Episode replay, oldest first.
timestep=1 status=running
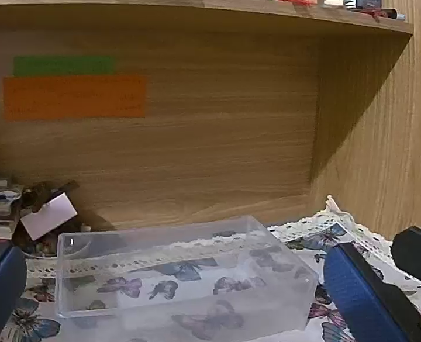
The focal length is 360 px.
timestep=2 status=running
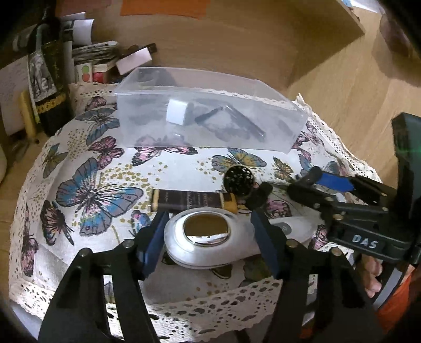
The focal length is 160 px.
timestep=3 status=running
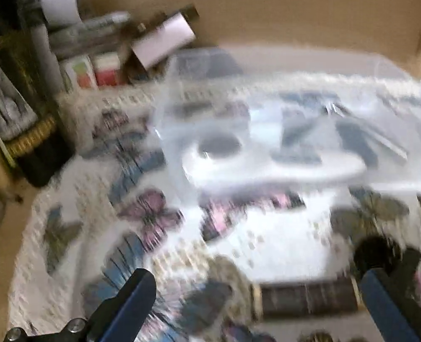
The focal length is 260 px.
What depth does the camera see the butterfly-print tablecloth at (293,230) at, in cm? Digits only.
16.8
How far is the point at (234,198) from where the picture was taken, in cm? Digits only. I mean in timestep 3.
19.1
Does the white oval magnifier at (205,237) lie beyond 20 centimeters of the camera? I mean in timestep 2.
no
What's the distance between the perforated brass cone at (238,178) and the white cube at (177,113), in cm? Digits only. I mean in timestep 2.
9.5
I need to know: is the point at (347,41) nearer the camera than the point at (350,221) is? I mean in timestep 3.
no
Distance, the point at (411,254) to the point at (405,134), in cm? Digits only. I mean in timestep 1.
38.9
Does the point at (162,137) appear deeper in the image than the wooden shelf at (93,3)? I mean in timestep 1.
yes
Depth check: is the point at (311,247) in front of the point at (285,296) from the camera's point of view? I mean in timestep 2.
no
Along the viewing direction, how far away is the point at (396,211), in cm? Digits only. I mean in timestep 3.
16.8
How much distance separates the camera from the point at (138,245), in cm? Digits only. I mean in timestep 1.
46.1
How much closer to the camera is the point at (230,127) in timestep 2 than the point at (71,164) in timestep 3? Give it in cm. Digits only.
4.3
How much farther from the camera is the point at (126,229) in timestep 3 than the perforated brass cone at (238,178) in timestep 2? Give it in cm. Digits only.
2.4
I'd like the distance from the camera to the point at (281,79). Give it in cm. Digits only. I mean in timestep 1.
59.5
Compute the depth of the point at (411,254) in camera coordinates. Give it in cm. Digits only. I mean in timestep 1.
13.0
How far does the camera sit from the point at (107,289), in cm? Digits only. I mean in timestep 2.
7.4
